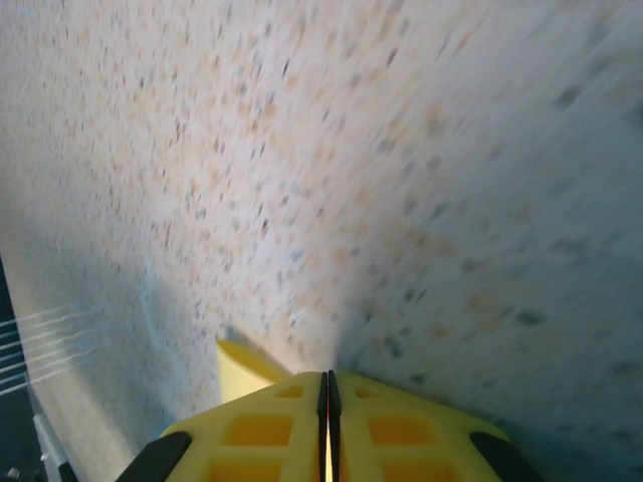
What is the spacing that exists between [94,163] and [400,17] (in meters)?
0.172

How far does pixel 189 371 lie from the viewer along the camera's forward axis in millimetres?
157

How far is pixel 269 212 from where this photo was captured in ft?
0.328

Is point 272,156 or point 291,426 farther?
point 272,156

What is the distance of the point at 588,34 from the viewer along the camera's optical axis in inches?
1.91

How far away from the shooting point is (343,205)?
82 millimetres

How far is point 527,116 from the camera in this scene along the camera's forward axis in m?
0.055

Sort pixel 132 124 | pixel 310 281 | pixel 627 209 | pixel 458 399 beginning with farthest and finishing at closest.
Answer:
pixel 132 124 > pixel 310 281 > pixel 458 399 > pixel 627 209

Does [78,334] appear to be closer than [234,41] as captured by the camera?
No

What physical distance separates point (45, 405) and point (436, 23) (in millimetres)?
654

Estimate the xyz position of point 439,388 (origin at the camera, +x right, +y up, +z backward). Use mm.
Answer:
(22, -27, -75)

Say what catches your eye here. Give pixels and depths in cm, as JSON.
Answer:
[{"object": "paper", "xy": [239, 367], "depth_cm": 11.8}]

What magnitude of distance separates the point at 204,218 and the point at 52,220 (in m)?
0.212

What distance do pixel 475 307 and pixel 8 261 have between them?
590mm

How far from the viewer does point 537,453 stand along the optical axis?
0.210ft

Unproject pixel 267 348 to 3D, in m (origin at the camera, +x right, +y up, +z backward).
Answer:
(-0.016, -0.030, -0.114)

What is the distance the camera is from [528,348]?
6.2 cm

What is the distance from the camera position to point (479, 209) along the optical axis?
63 mm
